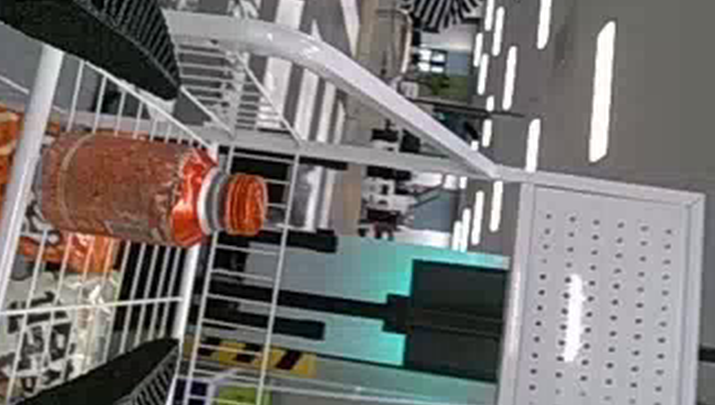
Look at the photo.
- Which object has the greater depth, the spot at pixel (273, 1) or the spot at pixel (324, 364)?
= spot at pixel (273, 1)
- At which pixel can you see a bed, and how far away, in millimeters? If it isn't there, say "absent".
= absent
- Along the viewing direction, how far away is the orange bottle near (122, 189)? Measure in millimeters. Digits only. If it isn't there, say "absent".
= 281
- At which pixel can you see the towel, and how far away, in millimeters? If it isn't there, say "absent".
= absent
